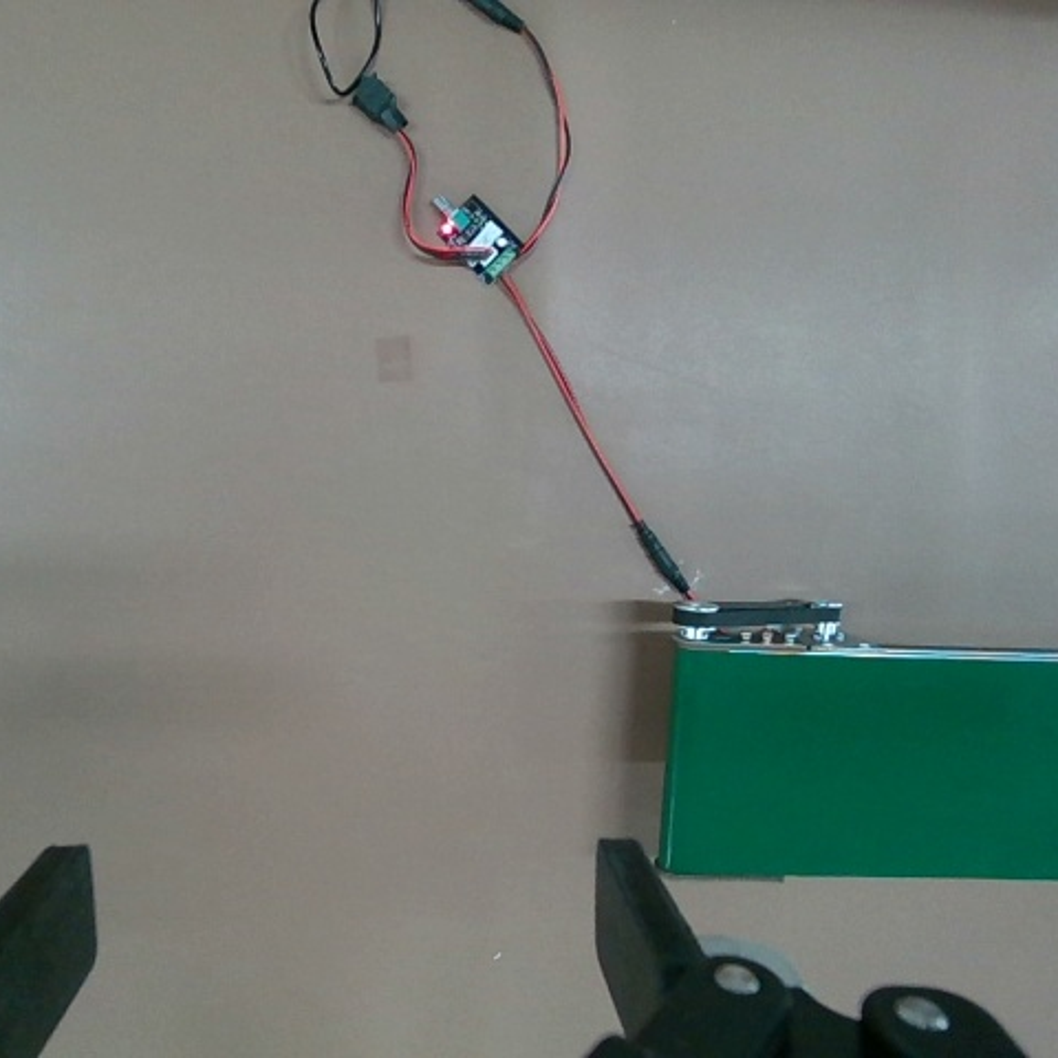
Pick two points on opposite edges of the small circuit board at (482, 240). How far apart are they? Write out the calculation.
True size: about 6.3 cm
Opposite edges: (441, 199), (508, 266)
Size in the image = sqrt((508 - 441)^2 + (266 - 199)^2) = 95 px
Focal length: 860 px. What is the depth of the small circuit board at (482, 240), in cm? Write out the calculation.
Depth = focal length * true size / size in the image = 860 * 6.3 / 95 = 57.0 cm
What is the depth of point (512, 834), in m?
0.618
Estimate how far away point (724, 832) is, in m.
0.550
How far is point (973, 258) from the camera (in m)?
0.579
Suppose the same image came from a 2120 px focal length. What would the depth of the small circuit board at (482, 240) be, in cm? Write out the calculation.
Depth = focal length * true size / size in the image = 2120 * 6.3 / 95 = 140.6 cm
